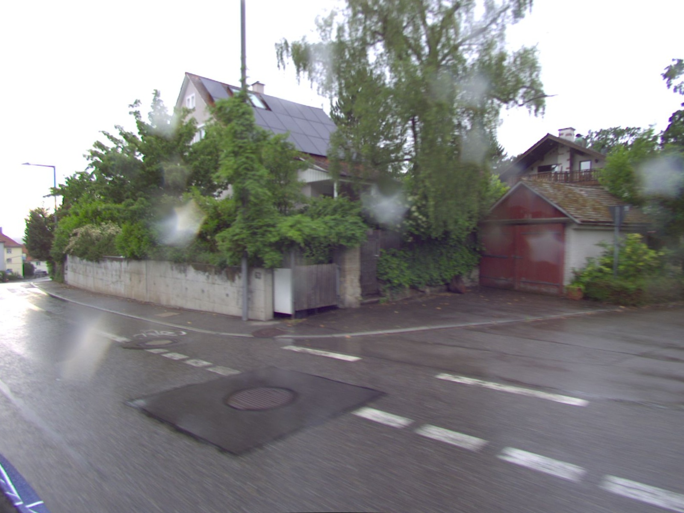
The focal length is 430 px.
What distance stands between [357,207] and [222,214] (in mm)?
4065

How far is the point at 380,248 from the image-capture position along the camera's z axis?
1180cm

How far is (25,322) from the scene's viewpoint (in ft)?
34.3

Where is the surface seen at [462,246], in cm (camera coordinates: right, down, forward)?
(421, -33, 1493)

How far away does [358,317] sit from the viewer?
959 centimetres

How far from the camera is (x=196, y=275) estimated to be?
11.9 metres

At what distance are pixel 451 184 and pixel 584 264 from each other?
19.1ft

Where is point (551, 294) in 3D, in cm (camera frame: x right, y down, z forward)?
(662, 117, 1357)

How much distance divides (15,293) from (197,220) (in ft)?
44.5

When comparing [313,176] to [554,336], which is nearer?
[554,336]

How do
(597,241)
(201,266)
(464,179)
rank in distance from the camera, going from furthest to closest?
(597,241) → (464,179) → (201,266)

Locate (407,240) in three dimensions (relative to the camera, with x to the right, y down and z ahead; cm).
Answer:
(189, -46, 1238)

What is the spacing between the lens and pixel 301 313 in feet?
32.3

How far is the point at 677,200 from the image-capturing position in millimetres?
13631

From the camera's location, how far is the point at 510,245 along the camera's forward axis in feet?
48.7

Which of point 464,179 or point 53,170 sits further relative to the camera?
point 53,170

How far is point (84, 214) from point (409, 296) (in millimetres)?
18247

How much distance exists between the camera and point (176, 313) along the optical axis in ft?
38.4

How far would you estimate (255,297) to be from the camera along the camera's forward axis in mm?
10006

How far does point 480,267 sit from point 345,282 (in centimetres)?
745

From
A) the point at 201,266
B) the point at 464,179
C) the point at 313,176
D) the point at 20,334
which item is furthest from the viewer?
the point at 313,176

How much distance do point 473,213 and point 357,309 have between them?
12.7 feet

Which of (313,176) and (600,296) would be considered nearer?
(600,296)
